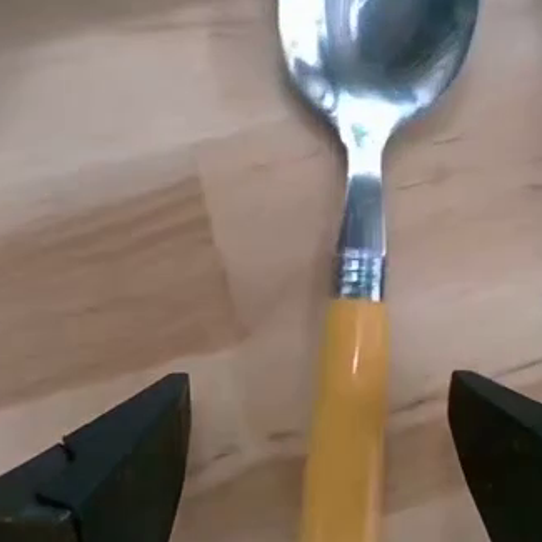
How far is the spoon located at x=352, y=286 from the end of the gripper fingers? Around 23 millimeters.
